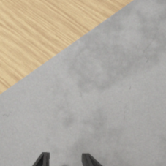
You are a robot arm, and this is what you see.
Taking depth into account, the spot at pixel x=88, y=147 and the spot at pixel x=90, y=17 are 3.9 inches apart.
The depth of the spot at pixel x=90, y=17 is 7.9 inches.
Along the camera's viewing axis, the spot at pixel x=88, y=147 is 7.4 inches out.
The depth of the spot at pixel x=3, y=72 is 8.0 inches.
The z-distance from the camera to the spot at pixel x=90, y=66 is 7.7 inches.
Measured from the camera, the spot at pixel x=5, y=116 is 7.8 inches away.
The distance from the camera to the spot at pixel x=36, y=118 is 7.7 inches.
